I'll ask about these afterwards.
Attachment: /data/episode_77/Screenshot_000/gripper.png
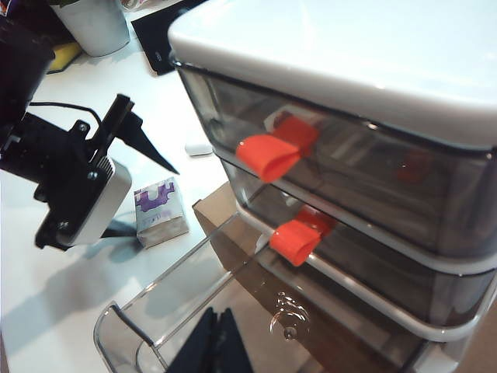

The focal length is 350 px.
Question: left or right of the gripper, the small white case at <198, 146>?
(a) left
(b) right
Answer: a

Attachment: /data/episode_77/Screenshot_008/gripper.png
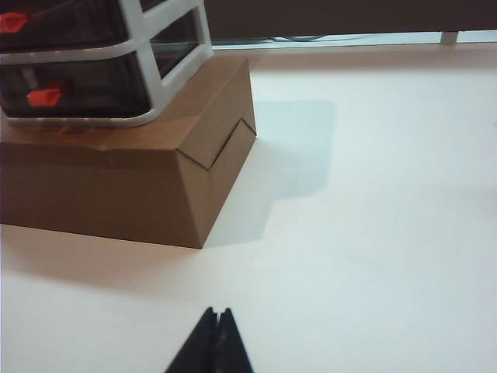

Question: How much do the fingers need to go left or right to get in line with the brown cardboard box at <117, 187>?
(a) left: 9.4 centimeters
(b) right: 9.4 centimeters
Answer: a

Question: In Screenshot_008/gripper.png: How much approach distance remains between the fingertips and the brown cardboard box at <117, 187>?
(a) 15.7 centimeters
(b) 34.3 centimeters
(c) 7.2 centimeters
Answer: a

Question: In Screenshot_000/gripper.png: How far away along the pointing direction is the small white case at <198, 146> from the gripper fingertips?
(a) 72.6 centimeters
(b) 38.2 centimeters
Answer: b

